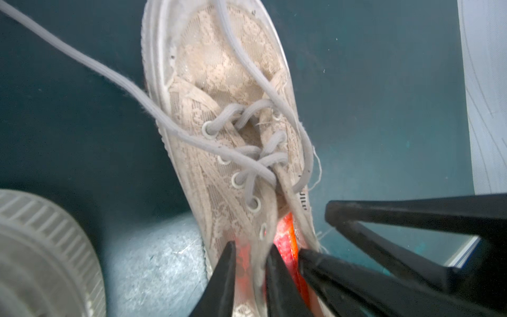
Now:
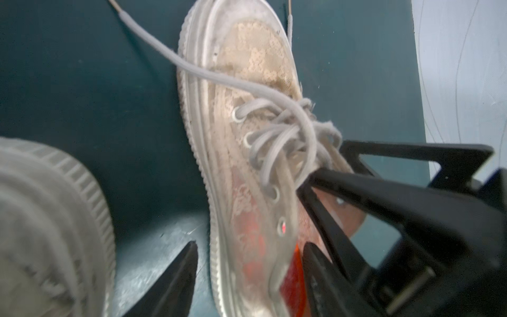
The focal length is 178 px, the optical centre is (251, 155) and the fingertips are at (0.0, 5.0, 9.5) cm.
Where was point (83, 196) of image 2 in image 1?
[48, 243]
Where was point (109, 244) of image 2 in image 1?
[91, 278]
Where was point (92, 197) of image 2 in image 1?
[63, 239]
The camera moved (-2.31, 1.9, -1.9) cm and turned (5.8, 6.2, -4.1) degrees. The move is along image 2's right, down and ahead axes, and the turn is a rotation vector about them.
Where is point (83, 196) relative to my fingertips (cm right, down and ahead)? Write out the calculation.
Match in image 1: (48, 243)
Lens distortion: small
Corrected for the turn = (48, 243) rotated by (-5.8, -6.2, 4.1) degrees = (-26, 264)
Shift in x = -26 - 83 = -109 px
Pixels from centre = -26 - 251 = -277 px
Depth = (focal length × move right - pixels from centre × move ahead) / shift = (178 × (-2.31) - (-277) × (-1.9)) / (-109) = (-411.18 - 526.3) / (-109) = -937.48 / (-109) = 8.6 cm
Right of the camera = (x - centre x) × depth / focal length = (83 - 251) × 8.6 / 178 = -8.1 cm
Down from the camera = (y - centre y) × depth / focal length = (196 - 155) × 8.6 / 178 = 2.0 cm
Offset = (right, down, depth) - fingertips = (-8.1, 2.0, 8.6) - (0.0, 5.0, 9.5) = (-8.1, -3.0, -0.9) cm
Would closing now pinch that exact spot? no
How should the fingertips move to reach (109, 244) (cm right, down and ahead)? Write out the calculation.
Match in image 1: (91, 278)
Lens distortion: small
Corrected for the turn = (91, 278) rotated by (-5.8, -6.2, 4.1) degrees = (24, 309)
Shift in x = 24 - 109 = -85 px
Pixels from centre = 24 - 251 = -227 px
Depth = (focal length × move right - pixels from centre × move ahead) / shift = (178 × (-2.31) - (-227) × (-1.9)) / (-85) = (-411.18 - 431.3) / (-85) = -842.48 / (-85) = 9.9 cm
Right of the camera ≈ -7.9 cm
Down from the camera ≈ 4.7 cm
Offset = (right, down, depth) - fingertips = (-7.9, 4.7, 9.9) - (0.0, 5.0, 9.5) = (-7.9, -0.3, 0.4) cm
Would closing now pinch that exact spot? no
